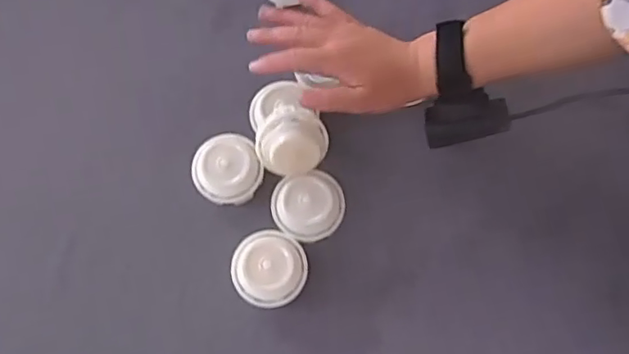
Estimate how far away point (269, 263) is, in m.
0.498
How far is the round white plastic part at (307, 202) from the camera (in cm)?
53.7
